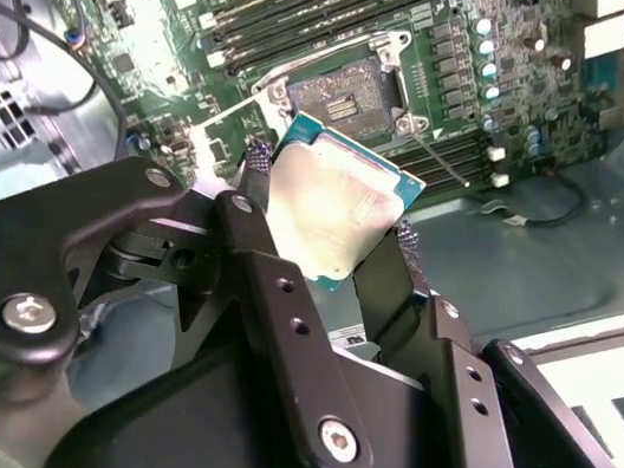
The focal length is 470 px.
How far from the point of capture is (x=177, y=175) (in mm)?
332

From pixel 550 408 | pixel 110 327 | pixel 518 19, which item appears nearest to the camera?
pixel 550 408

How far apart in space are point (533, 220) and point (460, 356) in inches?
9.09

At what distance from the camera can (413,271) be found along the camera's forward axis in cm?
13.5

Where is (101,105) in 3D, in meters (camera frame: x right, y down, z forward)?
(-0.146, -0.089, 0.317)

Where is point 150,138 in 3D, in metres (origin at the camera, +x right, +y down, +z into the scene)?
(-0.110, -0.065, 0.316)

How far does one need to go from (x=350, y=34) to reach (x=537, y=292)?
181 mm

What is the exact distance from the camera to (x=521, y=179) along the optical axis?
1.109ft

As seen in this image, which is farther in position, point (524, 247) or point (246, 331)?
point (524, 247)

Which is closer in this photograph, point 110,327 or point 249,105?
point 249,105

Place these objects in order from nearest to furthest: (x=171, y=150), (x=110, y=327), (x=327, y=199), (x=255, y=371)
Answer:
(x=255, y=371), (x=327, y=199), (x=171, y=150), (x=110, y=327)

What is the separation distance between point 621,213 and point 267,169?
23.0 centimetres

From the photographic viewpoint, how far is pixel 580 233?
27.9 cm

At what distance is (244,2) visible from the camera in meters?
0.273

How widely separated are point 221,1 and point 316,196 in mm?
189

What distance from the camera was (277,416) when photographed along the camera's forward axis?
64mm

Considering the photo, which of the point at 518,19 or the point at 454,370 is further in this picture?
the point at 518,19

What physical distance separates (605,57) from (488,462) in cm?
29.3

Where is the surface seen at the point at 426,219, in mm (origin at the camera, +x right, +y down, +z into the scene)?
(82, -11, 345)

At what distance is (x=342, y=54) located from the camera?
290mm

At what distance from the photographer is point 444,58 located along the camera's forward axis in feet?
0.956

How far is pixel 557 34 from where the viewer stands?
0.945 ft

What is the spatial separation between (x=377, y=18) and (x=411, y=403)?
25.1 centimetres
